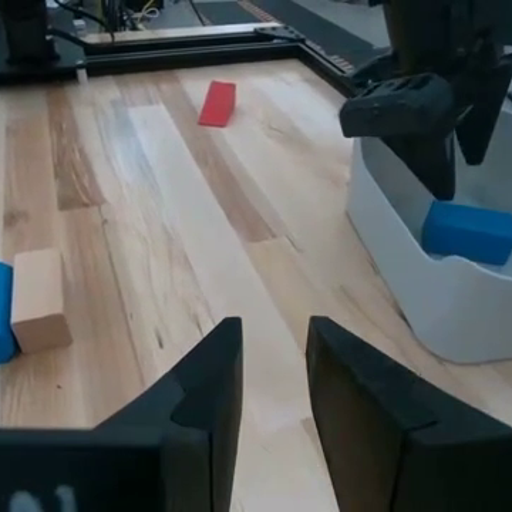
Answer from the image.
Q1. If the image were mistakenly rotated a full 360 degrees, which side of centre would the tan block located at (39, 297) land on, left or right?
A1. left

Q2. Which way, leftward or rightward in the camera's view, must the tan block located at (39, 297) be slid to knock into the red wedge?
A2. rightward

Q3. Assuming identical actual sizes, which would cover more pixels: the red wedge or the tan block located at (39, 297)?
A3. the tan block

Q4. Someone ordered these by distance from the lens, farthest first: the tan block located at (39, 297), then the red wedge. Is that correct or wrong?
A4. wrong

